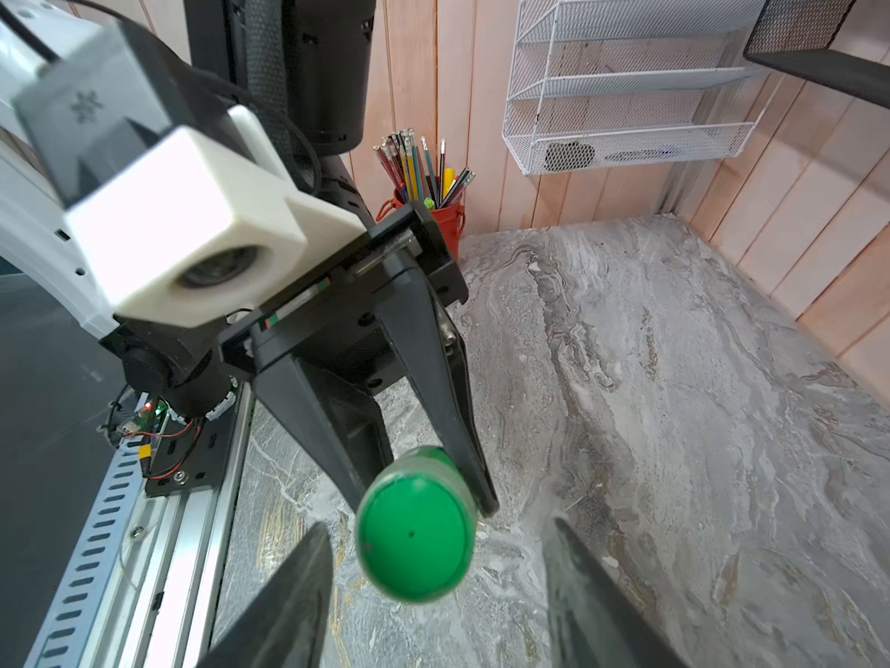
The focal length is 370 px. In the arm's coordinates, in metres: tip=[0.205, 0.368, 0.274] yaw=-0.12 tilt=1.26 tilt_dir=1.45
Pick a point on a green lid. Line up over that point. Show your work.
Green lid: at (414, 540)
Going straight down, the gripper lands at: (443, 542)
Error right in the picture ≈ -0.007 m
Error up in the picture ≈ 0.000 m
Picture right, in the arm's axes = (cos(yaw), sin(yaw)) = (cos(-0.12), sin(-0.12)) = (0.993, -0.120)
Picture up, in the arm's axes = (-sin(yaw), cos(yaw)) = (0.120, 0.993)
Move = error right × picture right + error up × picture up = -0.007 × (0.993, -0.120) + 0.000 × (0.120, 0.993) = (-0.007, 0.001) m
Goal = tip + move = (0.205, 0.368) + (-0.007, 0.001) = (0.198, 0.369) m
Length of the move = √((-0.007)² + 0.001²) = 0.007 m
Lined up to begin with (within 0.02 m)? 0.007 < 0.02, so yes
